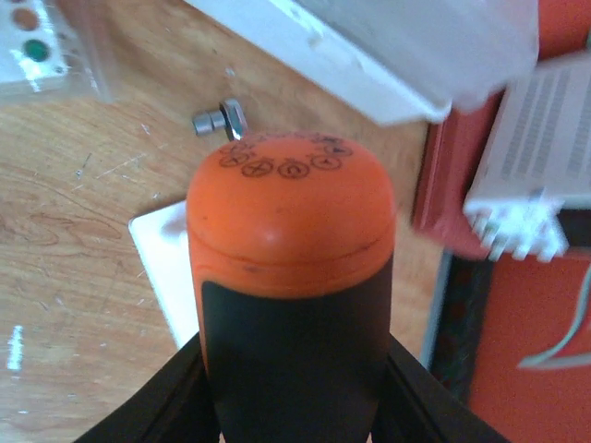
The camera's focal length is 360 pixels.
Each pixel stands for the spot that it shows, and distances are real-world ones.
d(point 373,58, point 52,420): 34 cm
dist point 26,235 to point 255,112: 19 cm
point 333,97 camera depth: 35 cm
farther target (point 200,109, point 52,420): point 200,109
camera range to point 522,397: 40 cm
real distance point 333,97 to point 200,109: 14 cm
